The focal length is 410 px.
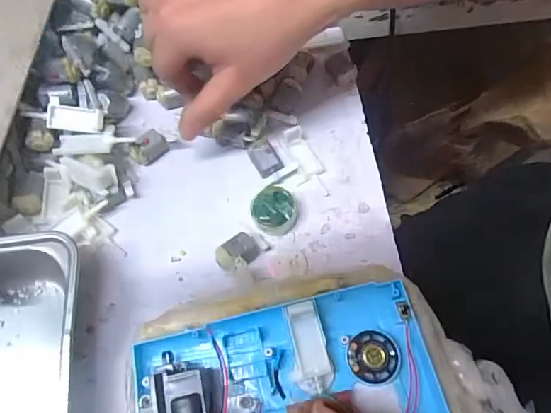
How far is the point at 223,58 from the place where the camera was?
0.244 meters

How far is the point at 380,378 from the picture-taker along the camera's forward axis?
0.233 m

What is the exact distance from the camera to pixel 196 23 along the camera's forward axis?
0.231m

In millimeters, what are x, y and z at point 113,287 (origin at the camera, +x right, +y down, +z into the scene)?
(-115, 57, 291)

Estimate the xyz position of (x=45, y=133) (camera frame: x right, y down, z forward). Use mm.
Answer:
(-171, -54, 305)

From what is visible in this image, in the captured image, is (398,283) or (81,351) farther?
(81,351)

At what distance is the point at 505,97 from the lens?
59.0cm

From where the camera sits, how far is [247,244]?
0.287m

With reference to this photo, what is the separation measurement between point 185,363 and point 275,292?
0.216 feet

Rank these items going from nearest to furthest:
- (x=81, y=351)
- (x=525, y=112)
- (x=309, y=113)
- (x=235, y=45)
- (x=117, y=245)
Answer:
(x=235, y=45), (x=81, y=351), (x=117, y=245), (x=309, y=113), (x=525, y=112)

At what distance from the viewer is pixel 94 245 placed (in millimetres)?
301

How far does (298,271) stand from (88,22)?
0.265 meters

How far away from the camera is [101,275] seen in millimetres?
293

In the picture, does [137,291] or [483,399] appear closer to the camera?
[483,399]

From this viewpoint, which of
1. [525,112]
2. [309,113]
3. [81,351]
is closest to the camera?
[81,351]

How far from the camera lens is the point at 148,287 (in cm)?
29.2

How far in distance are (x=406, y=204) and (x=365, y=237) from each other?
0.658 m

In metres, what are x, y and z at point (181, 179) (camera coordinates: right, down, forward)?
(-0.075, -0.022, 0.328)

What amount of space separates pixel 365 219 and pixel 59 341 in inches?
9.00

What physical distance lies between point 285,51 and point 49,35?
0.684ft

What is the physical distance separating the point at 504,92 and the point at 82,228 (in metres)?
0.585

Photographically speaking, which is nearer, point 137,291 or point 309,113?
point 137,291

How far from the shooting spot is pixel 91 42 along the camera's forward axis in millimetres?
331
